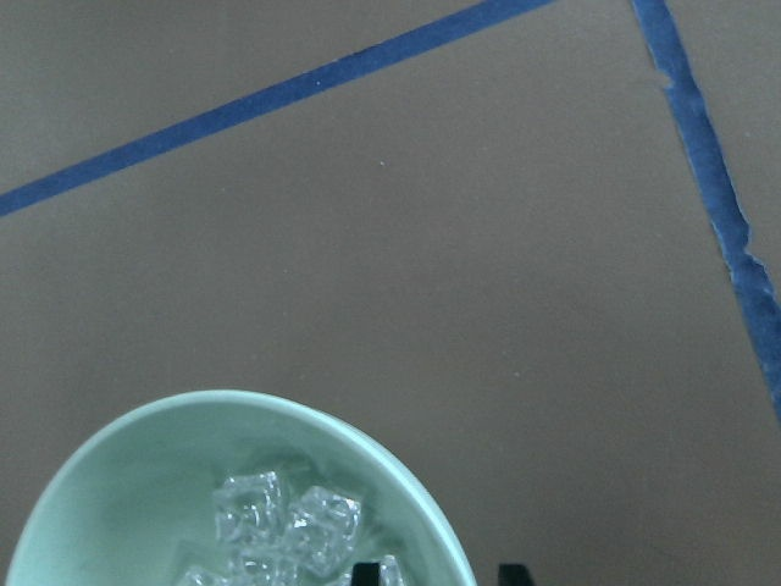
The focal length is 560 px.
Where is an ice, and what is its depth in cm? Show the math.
Position in the image: (323, 519)
Edges: (288, 525), (355, 539)
Size in pixels = sqrt((355 - 288)^2 + (539 - 525)^2) = 68 px
True size ≈ 2.2 cm
Distance from the camera = focal length * true size / size in pixels = 560 * 2.2 / 68 = 18.1 cm
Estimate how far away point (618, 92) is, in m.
0.183
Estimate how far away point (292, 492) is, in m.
0.186
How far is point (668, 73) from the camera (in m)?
0.180
